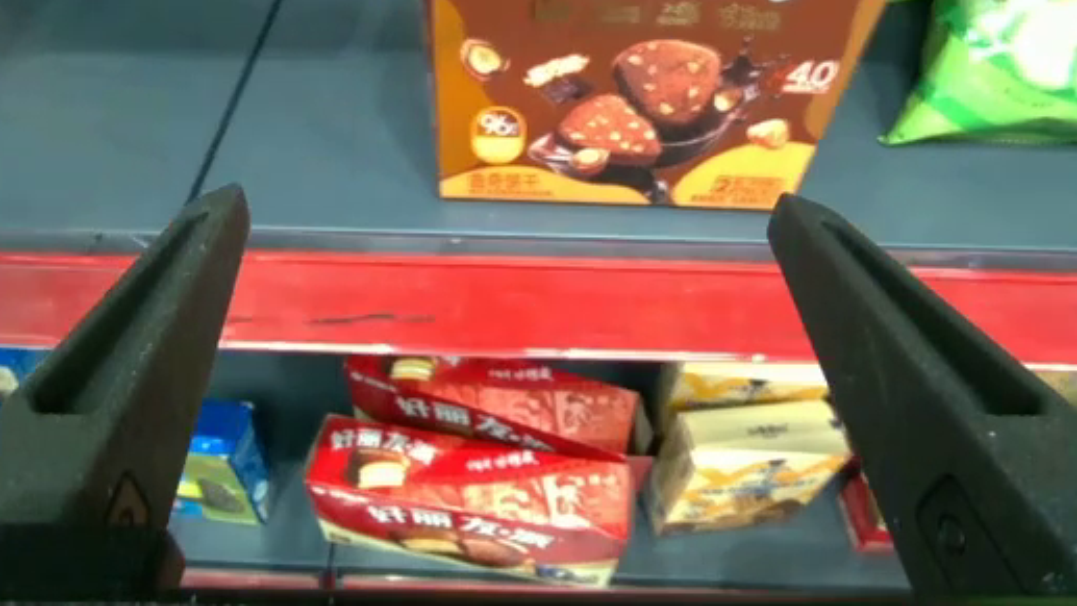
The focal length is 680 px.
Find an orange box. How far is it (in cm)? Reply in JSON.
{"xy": [657, 11], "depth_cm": 21.8}
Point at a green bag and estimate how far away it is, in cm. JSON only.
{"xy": [1032, 1], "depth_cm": 27.2}
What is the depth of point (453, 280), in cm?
26.6
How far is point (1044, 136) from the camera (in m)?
0.30
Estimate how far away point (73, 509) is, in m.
0.07
